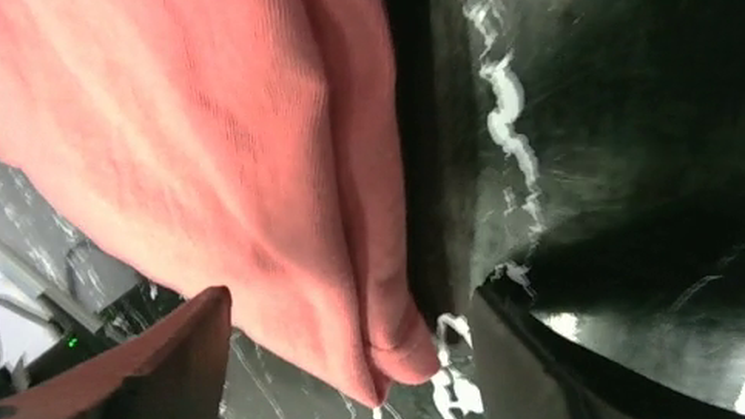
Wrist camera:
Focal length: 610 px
Query: Would a 0.059 meters advance of the TCP along its approach vector fall short of the pink cloth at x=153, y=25? Answer yes or no.
Result: no
Query: For alignment with the pink cloth, what lateral step should the arm take? (Unit: m) Round it.
Result: left: 0.04 meters
